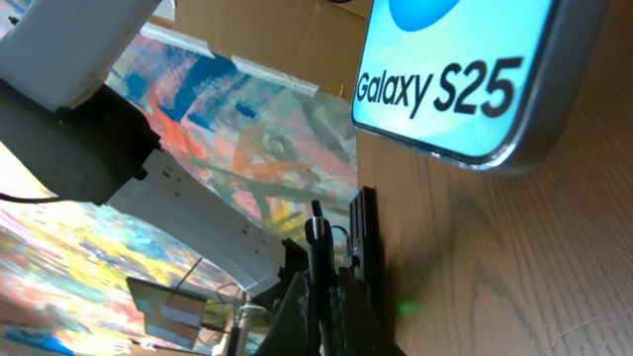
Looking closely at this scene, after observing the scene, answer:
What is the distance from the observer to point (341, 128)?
0.960 m

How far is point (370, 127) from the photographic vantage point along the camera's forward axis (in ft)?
0.297

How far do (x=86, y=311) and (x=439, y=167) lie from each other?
9.727ft

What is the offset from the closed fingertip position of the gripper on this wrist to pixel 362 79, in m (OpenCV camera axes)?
(0.016, -0.065, 0.007)

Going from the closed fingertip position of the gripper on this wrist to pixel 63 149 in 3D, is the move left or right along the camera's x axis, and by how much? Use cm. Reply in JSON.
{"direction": "left", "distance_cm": 20.7}

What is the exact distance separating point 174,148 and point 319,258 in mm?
1101

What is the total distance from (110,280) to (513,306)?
2.313 metres

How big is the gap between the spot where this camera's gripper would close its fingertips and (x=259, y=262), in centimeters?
30.3

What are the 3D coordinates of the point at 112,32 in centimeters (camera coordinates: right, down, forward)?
(-15.2, -10.9, 24.0)

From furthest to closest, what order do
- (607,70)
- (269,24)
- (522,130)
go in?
(269,24)
(607,70)
(522,130)

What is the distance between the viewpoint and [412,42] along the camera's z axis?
0.073 m

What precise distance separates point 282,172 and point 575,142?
93.1 centimetres

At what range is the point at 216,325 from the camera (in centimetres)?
220.8

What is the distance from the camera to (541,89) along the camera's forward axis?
0.136 ft

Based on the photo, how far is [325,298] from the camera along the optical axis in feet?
0.262

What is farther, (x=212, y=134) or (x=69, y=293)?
(x=69, y=293)

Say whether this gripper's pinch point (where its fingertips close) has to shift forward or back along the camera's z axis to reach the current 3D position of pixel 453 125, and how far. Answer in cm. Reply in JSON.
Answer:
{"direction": "back", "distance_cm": 3.9}

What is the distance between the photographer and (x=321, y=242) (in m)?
0.089

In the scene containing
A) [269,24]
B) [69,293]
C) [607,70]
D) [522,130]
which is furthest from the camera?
[69,293]

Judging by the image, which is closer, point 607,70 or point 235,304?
point 607,70

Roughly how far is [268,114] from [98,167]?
68.7 centimetres

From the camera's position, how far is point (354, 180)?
3.687 feet

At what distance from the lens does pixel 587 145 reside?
234 mm

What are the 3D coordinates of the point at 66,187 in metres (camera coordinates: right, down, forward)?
(-0.214, 0.010, 0.276)

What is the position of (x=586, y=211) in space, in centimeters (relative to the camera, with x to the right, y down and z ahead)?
(19.1, 2.4, 22.2)

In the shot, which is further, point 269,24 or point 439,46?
point 269,24

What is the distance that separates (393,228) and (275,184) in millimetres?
749
